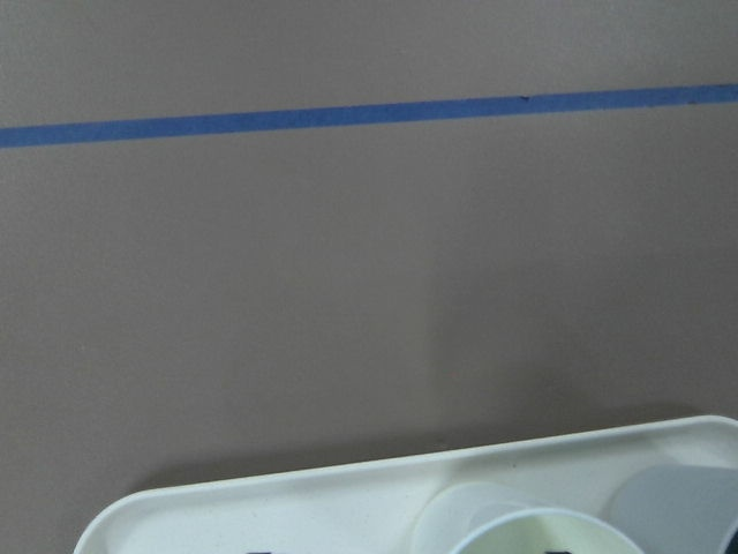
Q1. From the camera's point of view, is the spot at pixel <245, 515> more than 40 cm away?
A. No
B. Yes
A1. A

Q2. Give the depth of the spot at pixel <506, 438> relative to the camera.
A. 24 cm
B. 40 cm
A2. A

Q3. For this image, determine the depth of the spot at pixel <562, 247>.
A. 26 cm
B. 18 cm
C. 12 cm
A3. A

Q4. Please report the distance between the lens and the spot at pixel <117, 343>.
A. 14 cm
B. 24 cm
A4. B

Q5. Tell me the distance between the camera and the spot at pixel <62, 397>.
A. 37 cm
B. 24 cm
A5. B

